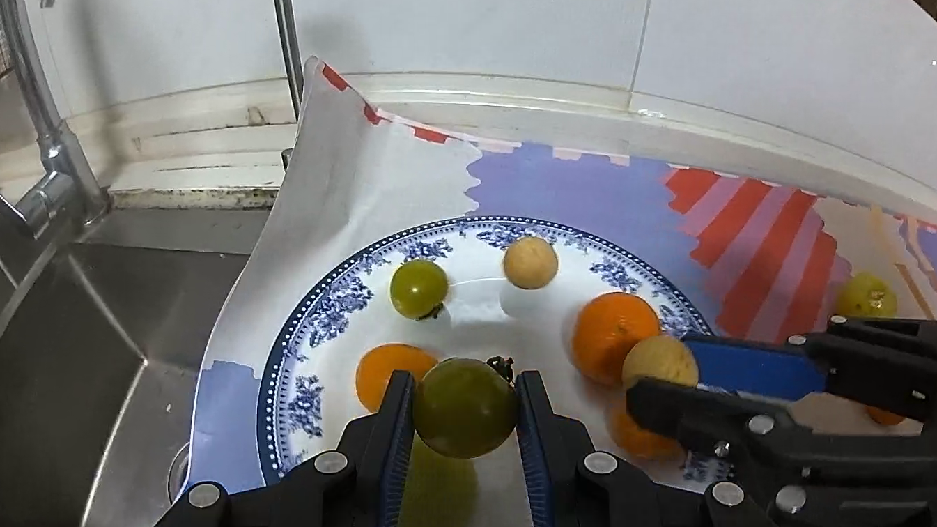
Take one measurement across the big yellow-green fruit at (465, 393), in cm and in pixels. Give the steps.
True size: about 2.8 cm
Edges: (465, 358), (465, 458)
Size in pixels = 458 - 358 = 100 px
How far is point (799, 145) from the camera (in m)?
0.295
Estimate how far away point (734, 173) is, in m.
0.315
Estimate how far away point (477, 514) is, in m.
0.148
